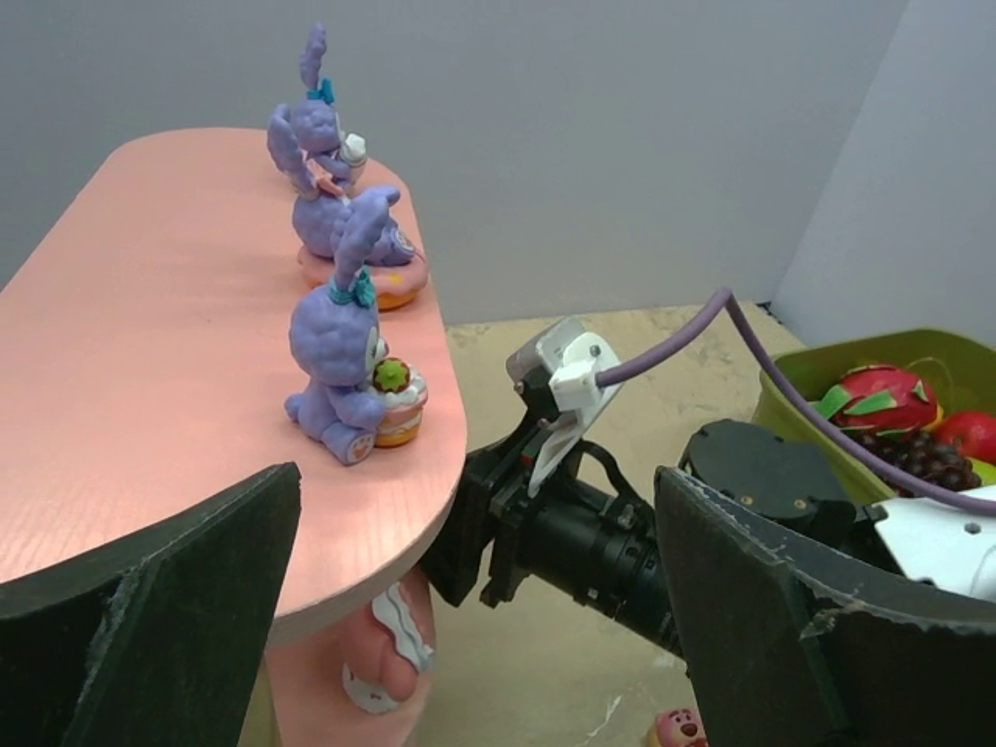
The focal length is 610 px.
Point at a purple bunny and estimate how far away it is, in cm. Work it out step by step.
Location: (336, 343)
Opposite edges: (292, 321), (379, 326)
Span in pixels = √((379 - 292)² + (326 - 321)²) = 87 px
True span ≈ 2.7 cm
Depth = focal length × true span / span in pixels = 610 × 2.7 / 87 = 18.9 cm
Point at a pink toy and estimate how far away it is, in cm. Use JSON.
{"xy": [679, 724], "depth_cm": 47.1}
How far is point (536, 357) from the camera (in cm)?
27.0
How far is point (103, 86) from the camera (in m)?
0.603
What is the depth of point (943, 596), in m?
0.075
